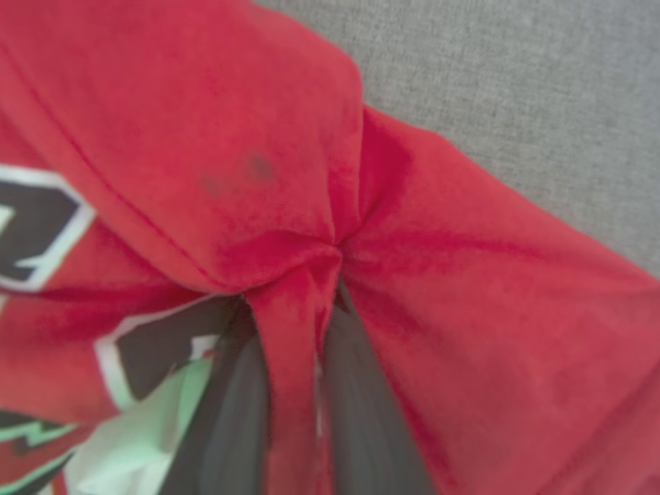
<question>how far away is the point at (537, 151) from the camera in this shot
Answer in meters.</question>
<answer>0.095m.</answer>
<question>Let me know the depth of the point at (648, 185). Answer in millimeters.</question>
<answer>98mm.</answer>
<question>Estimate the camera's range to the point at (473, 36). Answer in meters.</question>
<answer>0.092m.</answer>
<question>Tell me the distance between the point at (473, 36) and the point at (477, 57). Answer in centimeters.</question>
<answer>0.6cm.</answer>
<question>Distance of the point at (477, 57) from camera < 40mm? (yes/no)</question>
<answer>No.</answer>
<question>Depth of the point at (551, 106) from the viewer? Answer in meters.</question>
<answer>0.094m.</answer>
